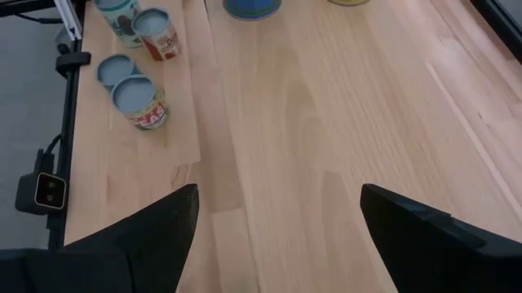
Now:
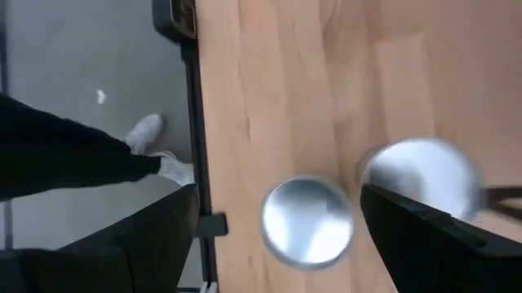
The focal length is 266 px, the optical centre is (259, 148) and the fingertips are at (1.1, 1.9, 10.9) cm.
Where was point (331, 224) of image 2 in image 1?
out of view
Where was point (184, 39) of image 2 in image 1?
[51, 211]
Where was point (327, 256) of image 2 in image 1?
out of view
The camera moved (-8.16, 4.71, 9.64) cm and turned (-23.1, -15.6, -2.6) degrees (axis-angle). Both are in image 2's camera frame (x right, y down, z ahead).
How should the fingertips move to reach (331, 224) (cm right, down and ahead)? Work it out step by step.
Match in image 1: out of view, so can't triangulate
Depth ≈ 17.8 cm
Right of the camera = (x - centre x) × depth / focal length = (331 - 259) × 17.8 / 266 = 4.8 cm
Down from the camera = (y - centre y) × depth / focal length = (224 - 148) × 17.8 / 266 = 5.1 cm
From the fingertips = (right, down, depth) - fingertips = (4.8, 5.1, 17.8) - (1.1, 1.9, 10.9) = (3.7, 3.2, 6.9) cm
Would closing now pinch that exact spot? no
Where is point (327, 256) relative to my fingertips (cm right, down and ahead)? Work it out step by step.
Match in image 1: out of view, so can't triangulate
Depth ≈ 17.7 cm
Right of the camera = (x - centre x) × depth / focal length = (327 - 259) × 17.7 / 266 = 4.5 cm
Down from the camera = (y - centre y) × depth / focal length = (256 - 148) × 17.7 / 266 = 7.2 cm
From the fingertips = (right, down, depth) - fingertips = (4.5, 7.2, 17.7) - (1.1, 1.9, 10.9) = (3.4, 5.3, 6.8) cm
Would closing now pinch that exact spot? no
